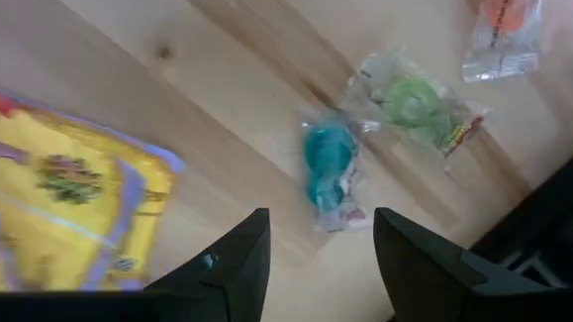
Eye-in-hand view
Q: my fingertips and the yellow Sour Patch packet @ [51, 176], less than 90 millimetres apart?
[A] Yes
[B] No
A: [B]
